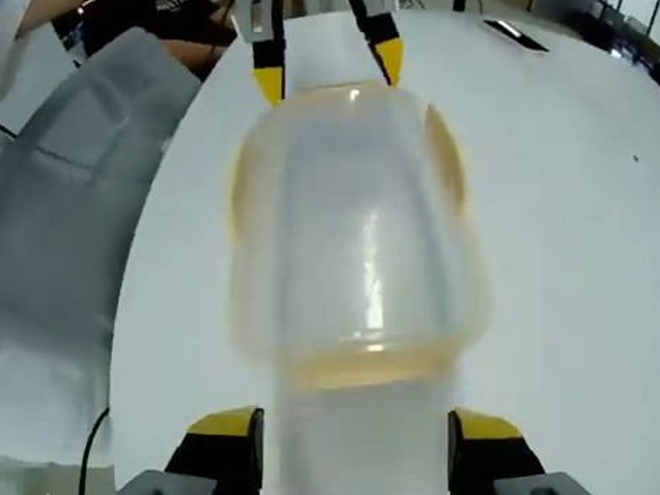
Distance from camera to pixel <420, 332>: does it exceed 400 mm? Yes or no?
no
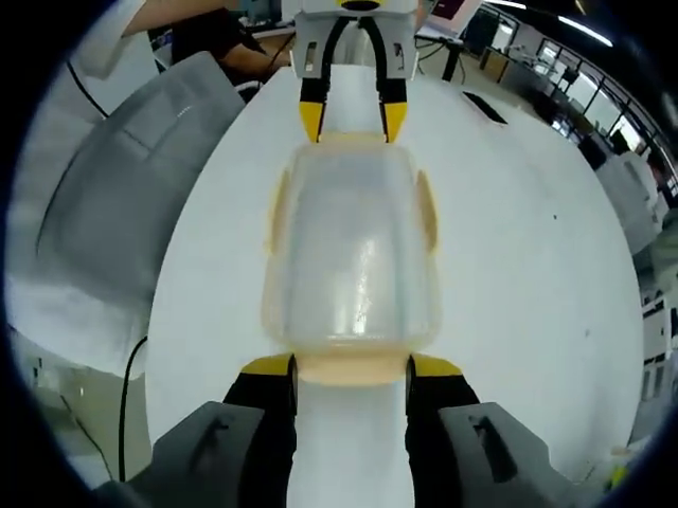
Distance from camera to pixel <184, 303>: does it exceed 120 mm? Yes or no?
yes
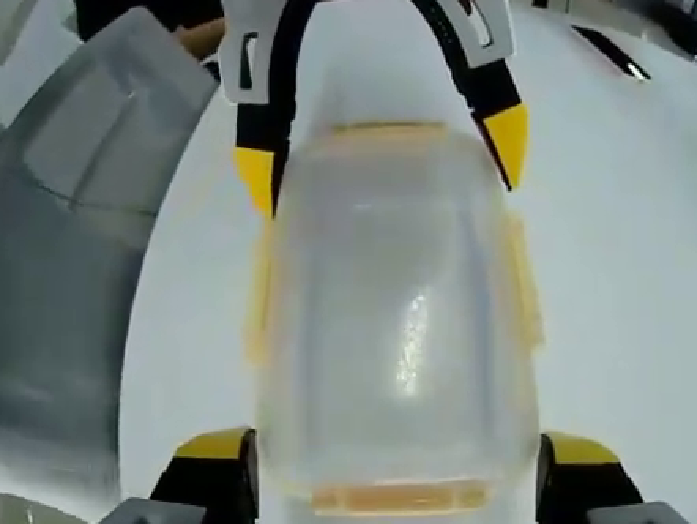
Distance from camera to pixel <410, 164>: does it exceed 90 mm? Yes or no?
yes
